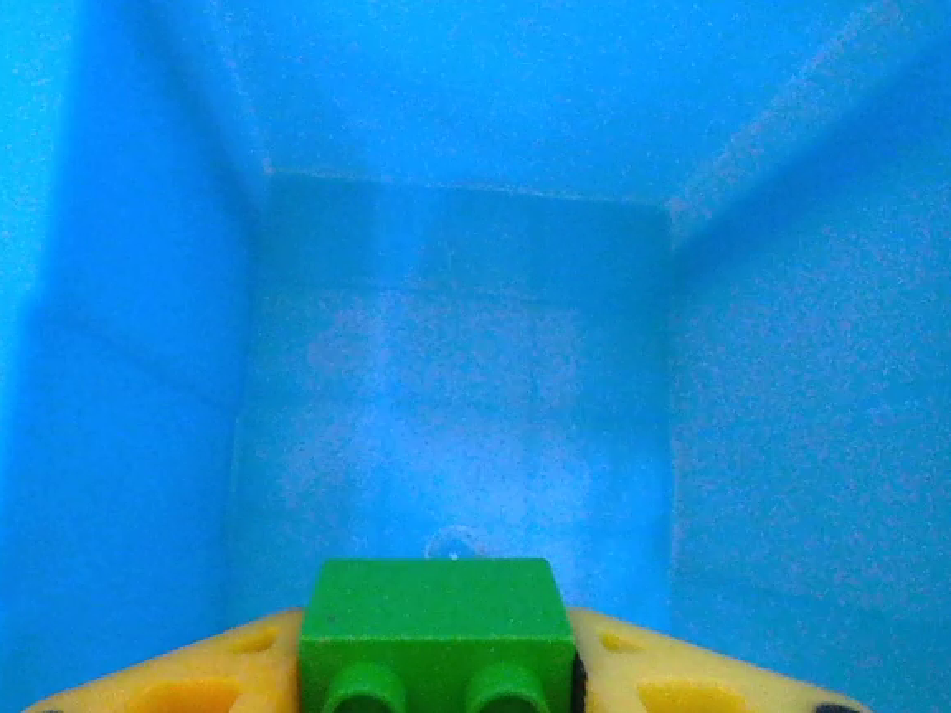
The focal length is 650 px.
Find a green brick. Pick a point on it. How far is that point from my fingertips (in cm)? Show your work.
Where the fingertips would meet: at (436, 643), depth ≈ 9.3 cm
Green brick: at (435, 636), depth ≈ 7.2 cm
Ahead = object depth - fingertip depth = 7.2 - 9.3 = -2.1 cm
Right of the fingertips ≈ -0.1 cm
Down from the fingertips ≈ -0.9 cm
Distance = √(ahead² + right² + down²) = √((-2.1)² + (-0.1)² + (-0.9)²) = 2.3 cm
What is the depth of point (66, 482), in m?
0.103
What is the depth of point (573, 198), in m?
0.201
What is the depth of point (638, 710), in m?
0.063
